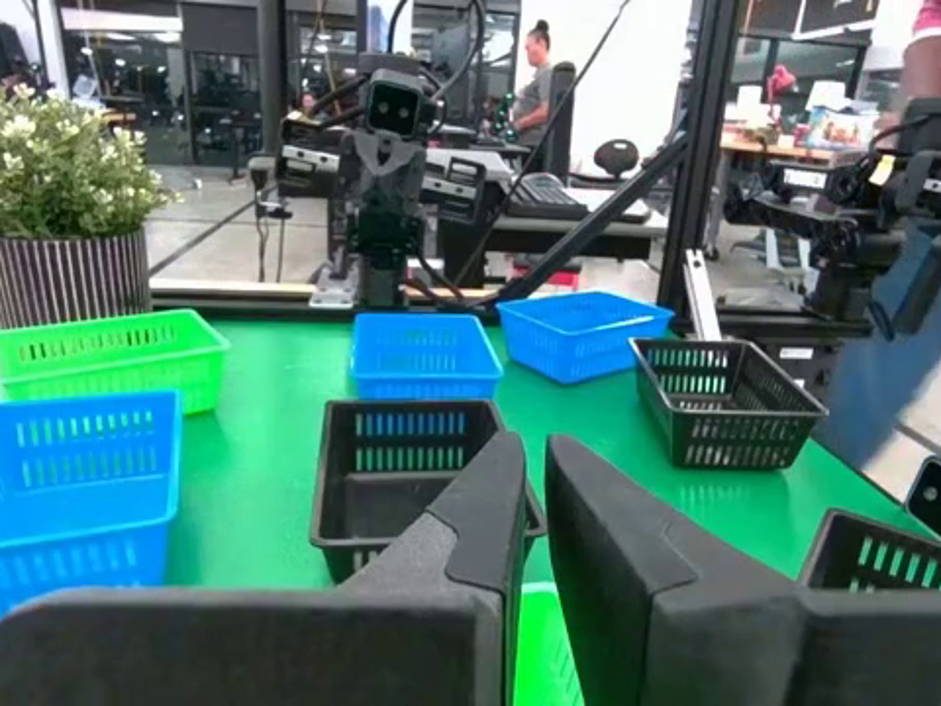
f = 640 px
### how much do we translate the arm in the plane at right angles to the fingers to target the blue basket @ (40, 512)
left: 25.9 centimeters and down: 15.0 centimeters

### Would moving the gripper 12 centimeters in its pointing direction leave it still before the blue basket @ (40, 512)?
yep

